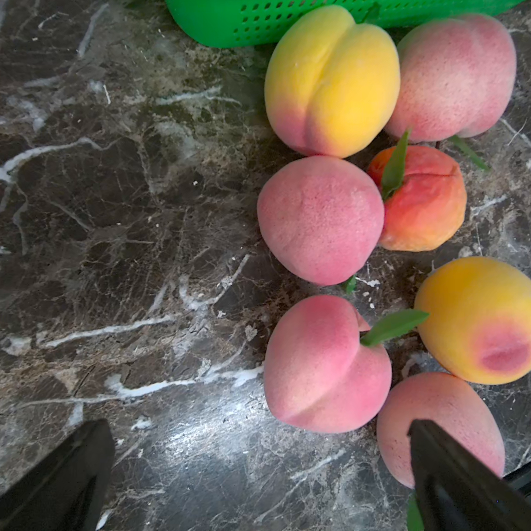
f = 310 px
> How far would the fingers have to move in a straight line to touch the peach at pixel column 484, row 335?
That's about 16.9 cm.
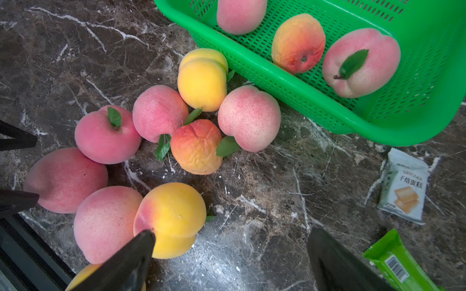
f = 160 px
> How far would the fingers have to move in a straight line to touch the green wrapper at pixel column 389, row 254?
That's about 23.7 cm.
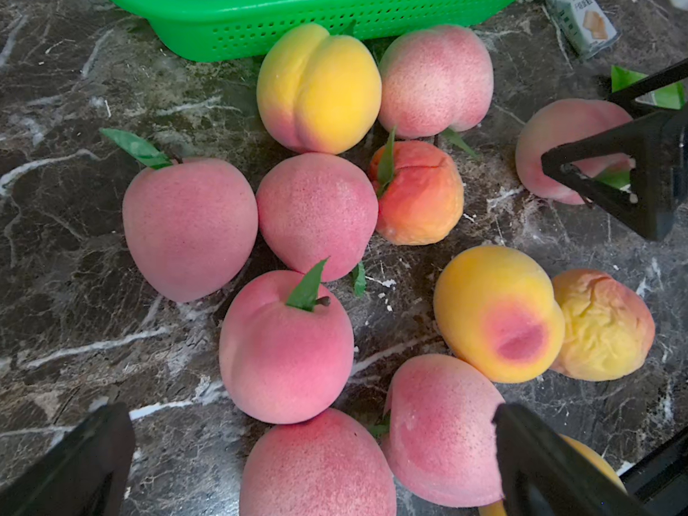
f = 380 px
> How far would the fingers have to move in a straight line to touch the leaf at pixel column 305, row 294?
That's about 11.0 cm.
